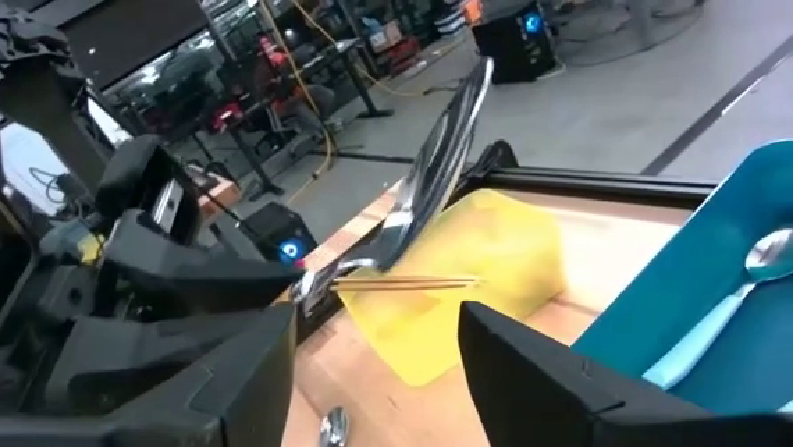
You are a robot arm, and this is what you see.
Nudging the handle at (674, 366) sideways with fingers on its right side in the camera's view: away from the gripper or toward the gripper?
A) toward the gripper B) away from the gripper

A) toward the gripper

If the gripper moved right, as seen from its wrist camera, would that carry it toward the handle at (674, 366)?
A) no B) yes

B) yes

